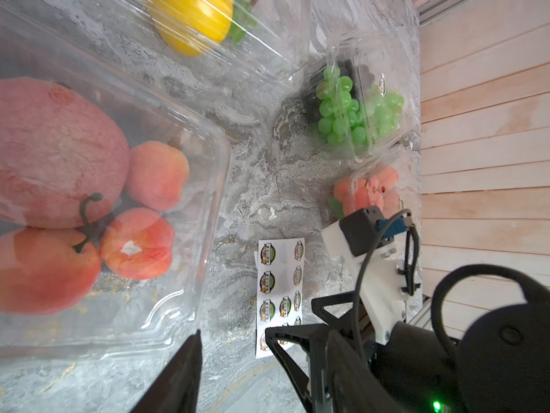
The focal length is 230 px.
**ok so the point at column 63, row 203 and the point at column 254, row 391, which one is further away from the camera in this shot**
The point at column 254, row 391

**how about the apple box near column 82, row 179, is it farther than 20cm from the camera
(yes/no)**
No

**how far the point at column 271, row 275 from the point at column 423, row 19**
75.9cm

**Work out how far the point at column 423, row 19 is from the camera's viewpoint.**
63.4cm

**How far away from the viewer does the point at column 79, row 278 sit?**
11.6cm

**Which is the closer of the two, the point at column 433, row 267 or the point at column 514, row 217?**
The point at column 514, row 217

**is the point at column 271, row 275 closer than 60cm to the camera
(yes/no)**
Yes

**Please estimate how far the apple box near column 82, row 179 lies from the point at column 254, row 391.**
24.8cm

